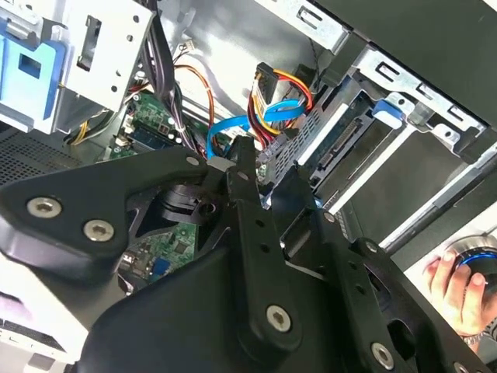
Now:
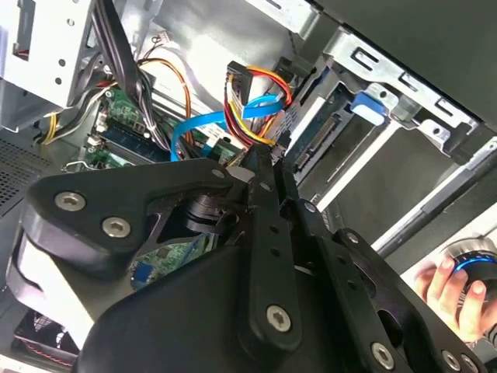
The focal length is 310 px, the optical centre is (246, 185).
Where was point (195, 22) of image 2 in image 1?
[219, 31]
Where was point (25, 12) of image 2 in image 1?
[91, 30]
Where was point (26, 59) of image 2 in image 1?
[88, 70]
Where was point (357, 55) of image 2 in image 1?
[381, 68]
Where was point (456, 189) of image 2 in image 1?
[465, 185]
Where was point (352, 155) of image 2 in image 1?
[371, 155]
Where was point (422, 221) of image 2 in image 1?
[434, 214]
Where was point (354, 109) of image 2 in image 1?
[375, 115]
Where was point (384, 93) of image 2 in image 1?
[402, 101]
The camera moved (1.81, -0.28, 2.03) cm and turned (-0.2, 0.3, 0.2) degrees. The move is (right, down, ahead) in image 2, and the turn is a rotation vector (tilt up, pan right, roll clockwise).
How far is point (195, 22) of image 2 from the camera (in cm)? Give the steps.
Match in image 1: (219, 31)
Lens distortion: small
Corrected for the turn = (219, 31) rotated by (0.2, -0.3, -0.2) degrees = (217, 30)
Shift in x = 217 − 195 = 22 px
Pixels from centre = 217 − 246 = -29 px
Depth = (focal length × move right − pixels from centre × move ahead) ÷ shift = (310 × 1.81 − (-29) × 2.03) ÷ 22 = (561.1 − (-58.87)) ÷ 22 = 619.97 ÷ 22 = 28.2 cm
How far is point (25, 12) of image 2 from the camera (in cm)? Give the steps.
Match in image 1: (91, 30)
Lens distortion: small
Corrected for the turn = (91, 30) rotated by (0.2, -0.3, -0.2) degrees = (88, 29)
Shift in x = 88 − 25 = 63 px
Pixels from centre = 88 − 246 = -158 px
Depth = (focal length × move right − pixels from centre × move ahead) ÷ shift = (310 × 1.81 − (-158) × 2.03) ÷ 63 = (561.1 − (-320.74)) ÷ 63 = 881.84 ÷ 63 = 14.0 cm
